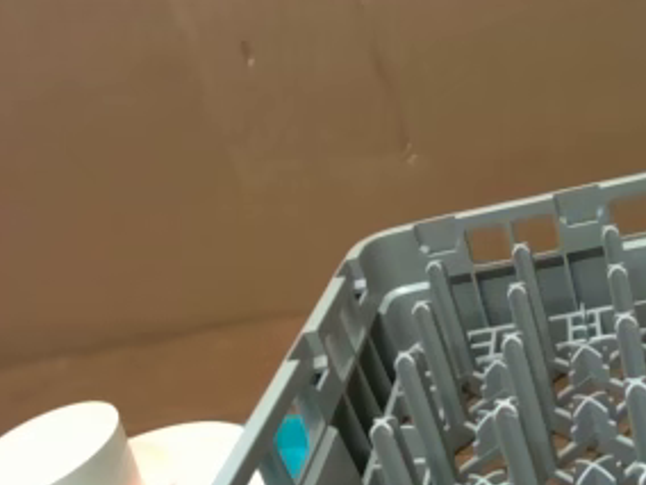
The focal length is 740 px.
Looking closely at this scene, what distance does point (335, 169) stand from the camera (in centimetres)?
63.3

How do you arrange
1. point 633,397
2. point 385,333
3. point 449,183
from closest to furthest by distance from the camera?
point 633,397 → point 385,333 → point 449,183

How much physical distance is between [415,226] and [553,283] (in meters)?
0.100

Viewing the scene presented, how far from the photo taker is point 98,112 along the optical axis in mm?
685

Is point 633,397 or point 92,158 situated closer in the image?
point 633,397

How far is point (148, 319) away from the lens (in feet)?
2.509

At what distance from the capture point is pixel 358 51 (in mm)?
587

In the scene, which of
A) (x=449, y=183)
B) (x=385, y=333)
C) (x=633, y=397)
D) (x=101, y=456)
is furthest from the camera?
(x=449, y=183)

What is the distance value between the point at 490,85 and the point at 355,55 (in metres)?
0.106

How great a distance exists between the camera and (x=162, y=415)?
60.2 centimetres

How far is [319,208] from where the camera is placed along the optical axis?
65.3cm

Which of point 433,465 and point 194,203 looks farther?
point 194,203

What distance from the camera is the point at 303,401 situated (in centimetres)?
36.7

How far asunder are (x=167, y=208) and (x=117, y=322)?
0.148 metres

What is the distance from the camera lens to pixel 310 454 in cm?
36.3

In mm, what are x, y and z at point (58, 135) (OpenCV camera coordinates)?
(-225, -91, 709)

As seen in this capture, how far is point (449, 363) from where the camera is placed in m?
0.429

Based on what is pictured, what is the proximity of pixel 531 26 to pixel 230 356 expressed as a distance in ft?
1.214

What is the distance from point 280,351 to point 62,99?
0.936ft

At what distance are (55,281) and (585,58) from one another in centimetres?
54.4

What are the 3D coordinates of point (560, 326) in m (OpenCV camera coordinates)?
(0.157, 0.055, 0.470)

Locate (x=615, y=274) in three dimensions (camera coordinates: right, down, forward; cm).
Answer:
(15.4, 1.6, 37.1)

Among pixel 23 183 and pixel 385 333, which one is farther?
pixel 23 183
